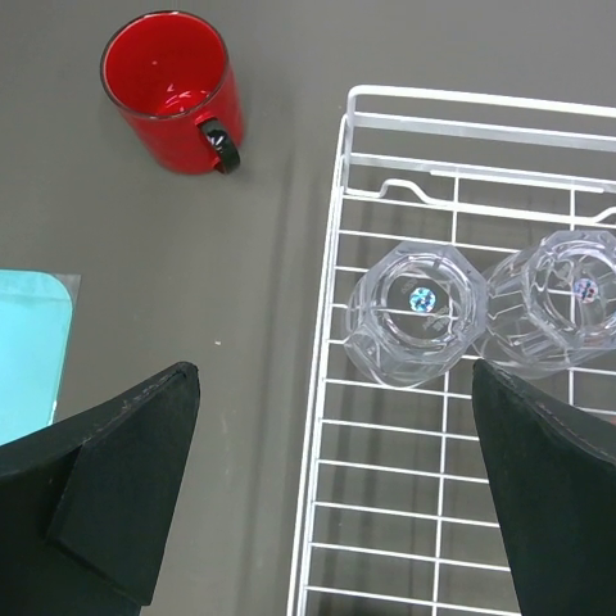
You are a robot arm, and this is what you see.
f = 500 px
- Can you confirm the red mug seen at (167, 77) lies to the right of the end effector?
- no
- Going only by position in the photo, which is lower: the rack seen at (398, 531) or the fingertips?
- the rack seen at (398, 531)
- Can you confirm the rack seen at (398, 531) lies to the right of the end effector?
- yes
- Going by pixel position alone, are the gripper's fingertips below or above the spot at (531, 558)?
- above
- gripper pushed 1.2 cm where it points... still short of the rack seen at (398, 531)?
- yes
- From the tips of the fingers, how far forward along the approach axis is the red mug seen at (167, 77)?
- approx. 31.5 cm
